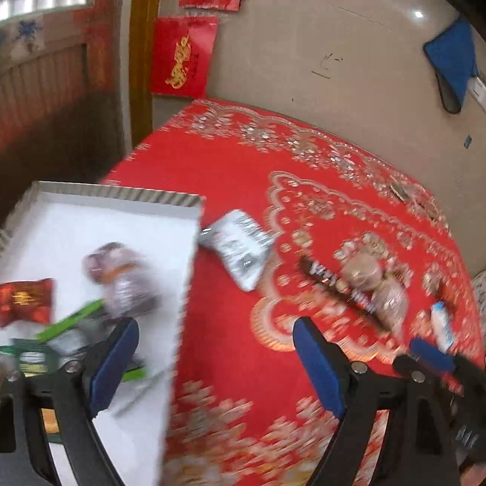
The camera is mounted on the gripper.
**Quick one: is the silver packet under 13 cm wide? Reply YES or NO.**
YES

**Which has more distance from the camera: the silver packet or the doorframe? Answer in a sentence.**
Given the doorframe and the silver packet, the farther one from the lens is the doorframe.

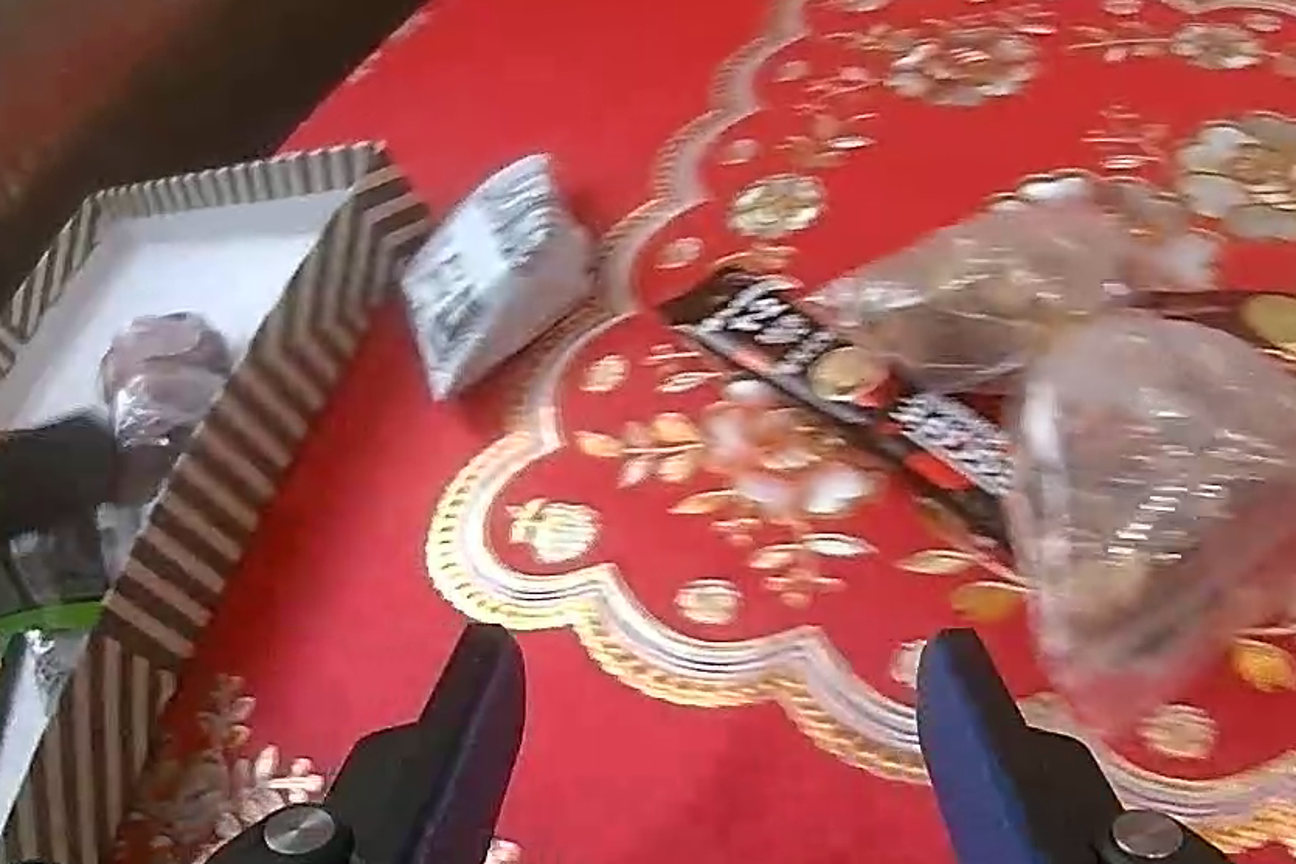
**Which has more distance from the camera: the silver packet or the long dark bar? Answer in a sentence.**
Given the long dark bar and the silver packet, the farther one from the lens is the silver packet.

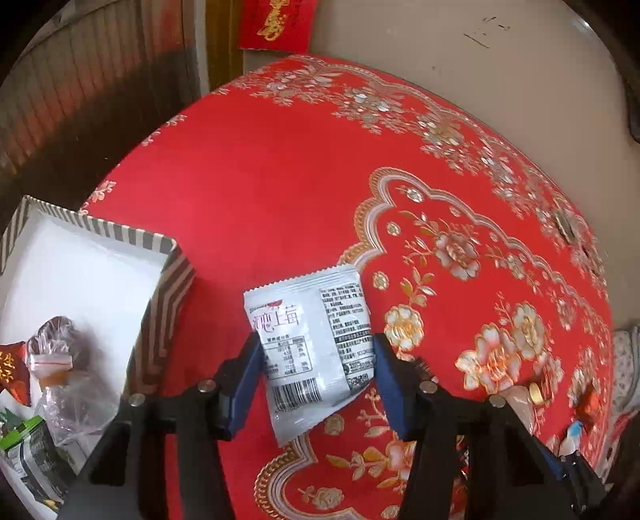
**Which has more distance from the camera: the glossy red floral tablecloth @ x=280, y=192 or the smooth white foil-like snack packet? Answer in a sentence.**
Given the smooth white foil-like snack packet and the glossy red floral tablecloth, the farther one from the lens is the glossy red floral tablecloth.

